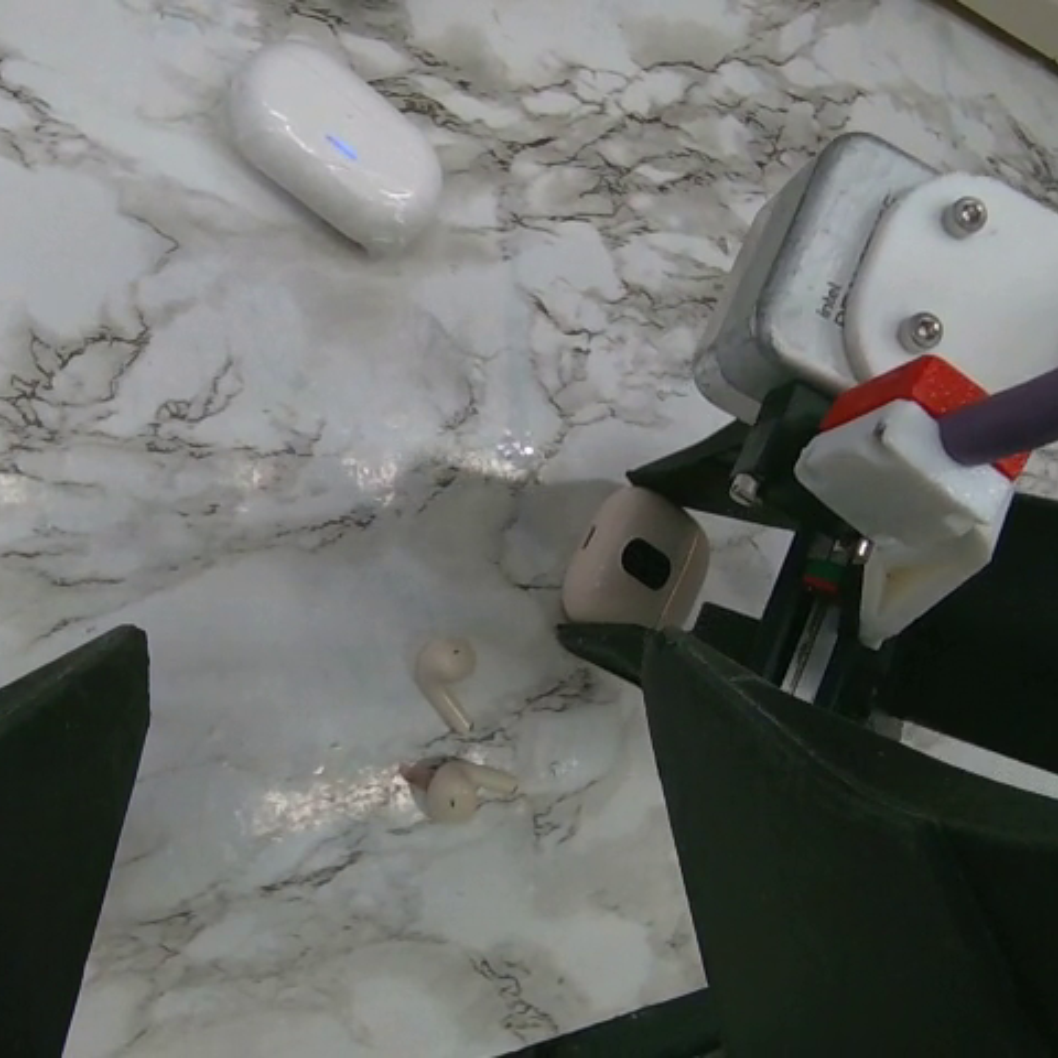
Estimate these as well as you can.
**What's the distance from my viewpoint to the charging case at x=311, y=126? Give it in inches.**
9.4 in

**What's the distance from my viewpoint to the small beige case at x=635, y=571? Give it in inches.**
10.9 in

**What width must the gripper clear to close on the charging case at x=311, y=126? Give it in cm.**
3.9 cm

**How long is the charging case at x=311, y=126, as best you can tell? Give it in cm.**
6.5 cm

